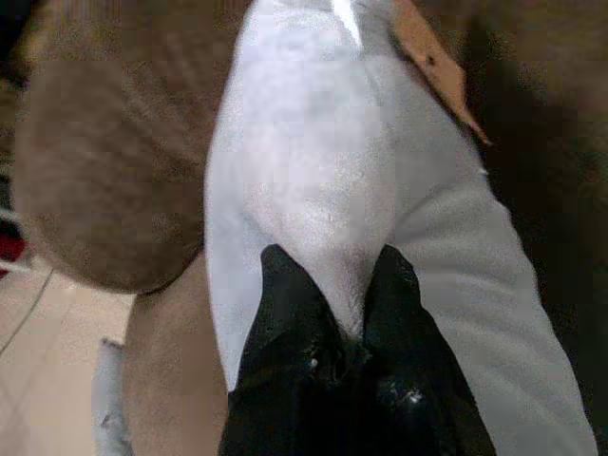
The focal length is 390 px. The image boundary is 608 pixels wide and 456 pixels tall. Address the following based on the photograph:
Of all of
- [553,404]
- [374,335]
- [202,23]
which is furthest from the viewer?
[202,23]

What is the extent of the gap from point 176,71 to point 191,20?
6.2cm

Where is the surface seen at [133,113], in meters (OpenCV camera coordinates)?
(-0.208, -0.139, 0.479)

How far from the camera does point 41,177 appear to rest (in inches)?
20.26

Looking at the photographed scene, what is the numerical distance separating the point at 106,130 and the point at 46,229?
171 millimetres

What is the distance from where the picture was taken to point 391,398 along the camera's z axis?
0.06 m

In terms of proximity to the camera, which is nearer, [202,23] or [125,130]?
[202,23]

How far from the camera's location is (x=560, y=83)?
198 millimetres

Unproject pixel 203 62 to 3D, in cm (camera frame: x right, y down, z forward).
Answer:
(-10.1, -17.1, 40.2)

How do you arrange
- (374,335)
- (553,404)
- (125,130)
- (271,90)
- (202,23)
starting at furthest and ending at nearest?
(125,130), (202,23), (271,90), (553,404), (374,335)

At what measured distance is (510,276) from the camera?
0.419 ft

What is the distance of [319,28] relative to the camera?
15.5 centimetres

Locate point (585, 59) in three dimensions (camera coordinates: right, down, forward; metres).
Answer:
(0.141, -0.082, 0.188)

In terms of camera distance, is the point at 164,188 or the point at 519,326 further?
the point at 164,188

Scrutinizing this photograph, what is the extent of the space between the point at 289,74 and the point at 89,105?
443mm

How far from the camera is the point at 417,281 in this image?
70 millimetres

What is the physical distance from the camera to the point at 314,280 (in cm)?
6.7

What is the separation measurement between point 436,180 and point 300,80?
5.6 centimetres

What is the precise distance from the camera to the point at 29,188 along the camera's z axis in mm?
520

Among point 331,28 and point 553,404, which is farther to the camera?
point 331,28

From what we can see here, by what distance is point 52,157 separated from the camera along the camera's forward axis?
0.51m

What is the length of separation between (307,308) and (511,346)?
0.252 feet

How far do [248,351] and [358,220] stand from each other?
3.0 centimetres
